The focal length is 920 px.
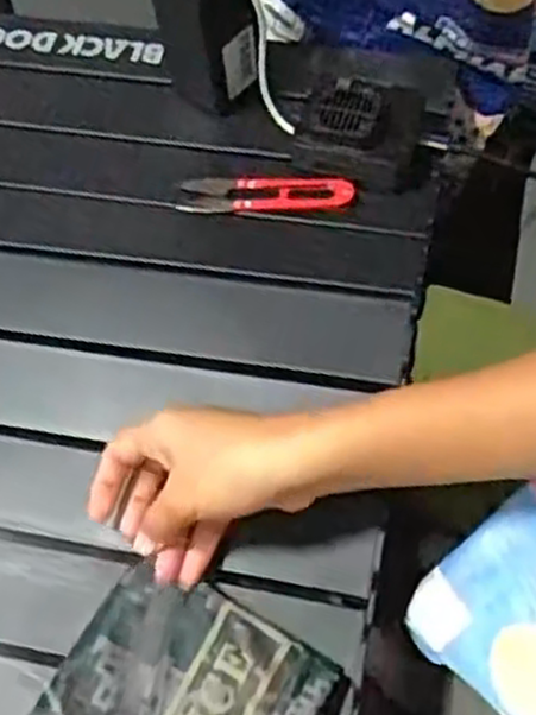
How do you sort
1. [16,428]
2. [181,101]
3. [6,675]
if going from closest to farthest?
[6,675], [16,428], [181,101]

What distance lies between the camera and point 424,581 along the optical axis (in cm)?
51.9

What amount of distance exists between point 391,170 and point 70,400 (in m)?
0.25

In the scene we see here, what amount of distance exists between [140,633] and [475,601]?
177 millimetres

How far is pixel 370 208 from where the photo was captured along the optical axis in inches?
24.09

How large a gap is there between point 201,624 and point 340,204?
281 millimetres

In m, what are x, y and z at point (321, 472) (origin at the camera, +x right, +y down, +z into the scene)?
(0.024, 0.051, 0.421)

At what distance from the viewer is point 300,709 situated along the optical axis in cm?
45.4

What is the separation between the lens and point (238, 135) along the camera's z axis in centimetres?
66.3

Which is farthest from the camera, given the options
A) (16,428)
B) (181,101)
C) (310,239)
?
(181,101)

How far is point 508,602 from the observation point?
49.1 cm

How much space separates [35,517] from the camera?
529 millimetres

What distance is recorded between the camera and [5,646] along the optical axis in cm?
49.7

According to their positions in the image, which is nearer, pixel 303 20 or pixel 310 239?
pixel 310 239

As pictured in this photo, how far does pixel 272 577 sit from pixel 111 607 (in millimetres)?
87

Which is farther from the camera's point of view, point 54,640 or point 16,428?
point 16,428

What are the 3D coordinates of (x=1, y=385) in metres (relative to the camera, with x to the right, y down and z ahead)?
(-0.161, 0.016, 0.559)

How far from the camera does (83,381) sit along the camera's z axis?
55.0cm

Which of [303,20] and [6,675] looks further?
[303,20]

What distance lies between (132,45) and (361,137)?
0.743 ft

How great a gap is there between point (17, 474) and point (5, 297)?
11.4cm

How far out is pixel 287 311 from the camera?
1.822 ft

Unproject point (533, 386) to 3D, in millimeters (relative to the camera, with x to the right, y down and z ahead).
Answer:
(116, 12, 404)
